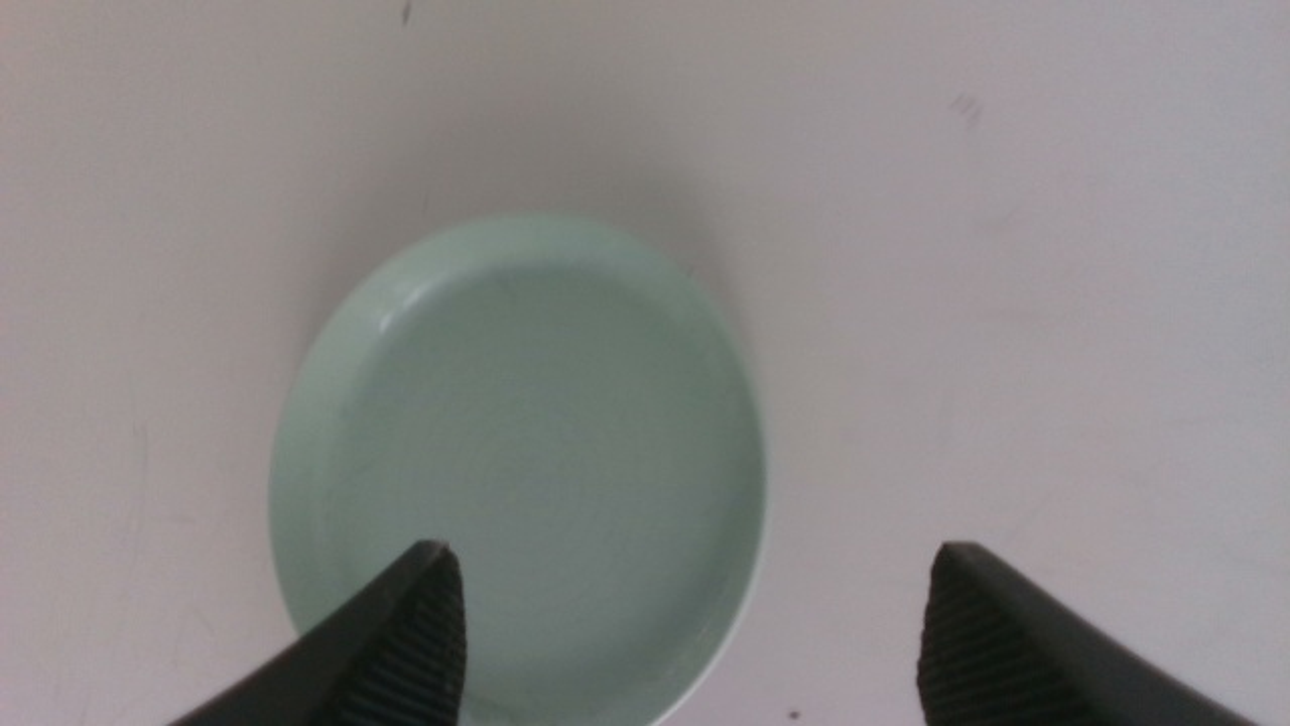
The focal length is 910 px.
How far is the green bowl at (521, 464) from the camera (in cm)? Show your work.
Physical size ≈ 18.0 cm
Edge pixels: (271, 469), (764, 469)
Size in pixels = 764 - 271 = 493 px
Depth = focal length × physical size / size in pixels = 910 × 18.0 / 493 = 33.2 cm
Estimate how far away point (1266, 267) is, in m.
0.274
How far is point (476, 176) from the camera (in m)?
0.351
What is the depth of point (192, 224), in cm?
38.6
